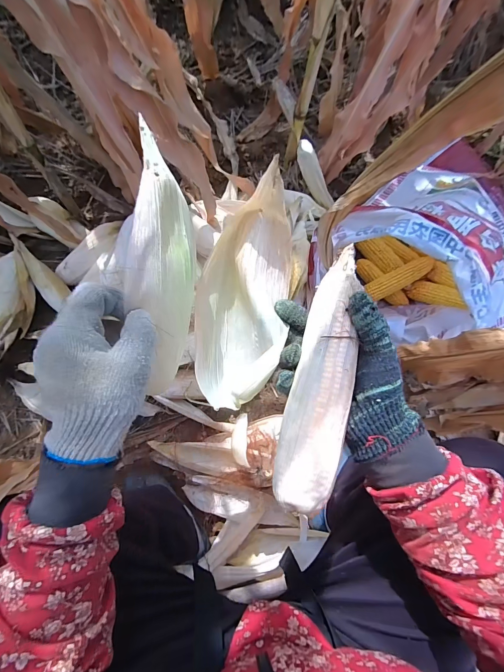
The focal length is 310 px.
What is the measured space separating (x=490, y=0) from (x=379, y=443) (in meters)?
0.849

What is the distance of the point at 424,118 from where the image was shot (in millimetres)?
358

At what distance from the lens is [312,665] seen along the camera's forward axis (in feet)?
0.760

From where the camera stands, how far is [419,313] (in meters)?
0.827

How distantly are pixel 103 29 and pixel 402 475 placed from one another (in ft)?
2.085

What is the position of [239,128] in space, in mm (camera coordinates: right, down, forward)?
(-52, -689, 1093)

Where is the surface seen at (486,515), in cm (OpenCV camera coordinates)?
(19.8, 15.5, 26.5)

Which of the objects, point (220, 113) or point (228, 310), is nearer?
point (228, 310)

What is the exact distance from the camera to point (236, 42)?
3.964 feet

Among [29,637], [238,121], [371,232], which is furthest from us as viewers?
[238,121]

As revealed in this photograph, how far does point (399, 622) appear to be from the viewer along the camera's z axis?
1.070 ft

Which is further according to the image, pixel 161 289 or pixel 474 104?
pixel 474 104

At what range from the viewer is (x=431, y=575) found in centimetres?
26.9

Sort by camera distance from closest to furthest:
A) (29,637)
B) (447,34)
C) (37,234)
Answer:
(29,637)
(447,34)
(37,234)

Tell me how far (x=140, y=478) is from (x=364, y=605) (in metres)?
0.471

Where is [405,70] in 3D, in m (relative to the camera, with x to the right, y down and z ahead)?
(0.312, -0.545, 0.712)

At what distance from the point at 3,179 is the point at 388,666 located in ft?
3.128

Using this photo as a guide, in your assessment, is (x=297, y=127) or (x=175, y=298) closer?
(x=175, y=298)

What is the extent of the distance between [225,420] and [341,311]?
504 mm

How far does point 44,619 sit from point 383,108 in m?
1.006

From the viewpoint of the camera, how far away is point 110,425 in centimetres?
21.4

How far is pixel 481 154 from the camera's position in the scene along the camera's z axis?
1081 mm

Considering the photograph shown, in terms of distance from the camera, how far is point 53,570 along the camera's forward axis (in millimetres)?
195
